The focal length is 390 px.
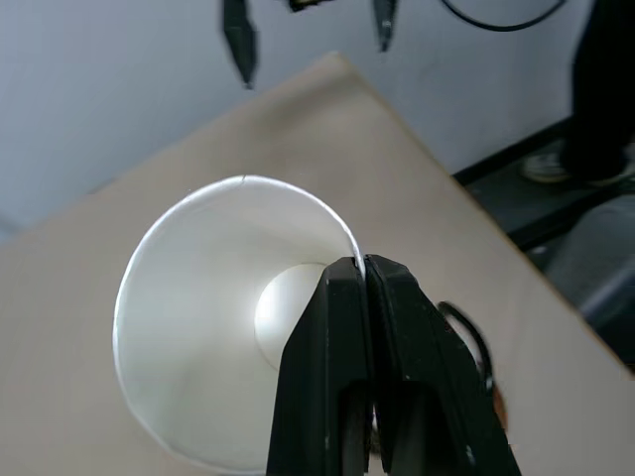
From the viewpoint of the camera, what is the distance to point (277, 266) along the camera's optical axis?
0.16 metres

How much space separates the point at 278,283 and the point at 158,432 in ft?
0.26

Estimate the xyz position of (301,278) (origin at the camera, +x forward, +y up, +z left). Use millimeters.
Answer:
(157, -15, 7)

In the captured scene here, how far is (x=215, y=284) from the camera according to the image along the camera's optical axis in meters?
0.14

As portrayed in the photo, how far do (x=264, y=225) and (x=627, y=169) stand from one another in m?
1.13

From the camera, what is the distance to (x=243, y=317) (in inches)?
6.07

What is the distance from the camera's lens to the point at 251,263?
14.6cm

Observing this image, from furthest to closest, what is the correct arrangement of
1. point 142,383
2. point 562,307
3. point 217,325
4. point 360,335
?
1. point 562,307
2. point 217,325
3. point 142,383
4. point 360,335

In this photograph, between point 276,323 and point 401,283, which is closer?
point 401,283

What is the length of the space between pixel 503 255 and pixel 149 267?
0.31 metres

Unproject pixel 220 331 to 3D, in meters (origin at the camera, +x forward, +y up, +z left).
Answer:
(0.140, -0.033, 0.035)

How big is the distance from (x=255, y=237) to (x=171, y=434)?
0.212 ft

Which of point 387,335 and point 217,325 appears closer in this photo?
point 387,335

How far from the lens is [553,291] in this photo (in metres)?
0.31

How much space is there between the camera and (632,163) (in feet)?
3.05

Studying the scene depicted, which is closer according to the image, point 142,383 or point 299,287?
point 142,383

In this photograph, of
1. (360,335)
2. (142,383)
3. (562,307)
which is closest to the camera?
(360,335)

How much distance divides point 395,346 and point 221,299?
3.65 inches

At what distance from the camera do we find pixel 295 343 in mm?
69

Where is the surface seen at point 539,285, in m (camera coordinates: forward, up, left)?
(0.316, -0.037, -0.180)

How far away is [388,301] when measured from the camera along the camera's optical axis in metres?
0.07

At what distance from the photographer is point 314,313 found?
0.234 ft

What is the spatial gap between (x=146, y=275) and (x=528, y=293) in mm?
304
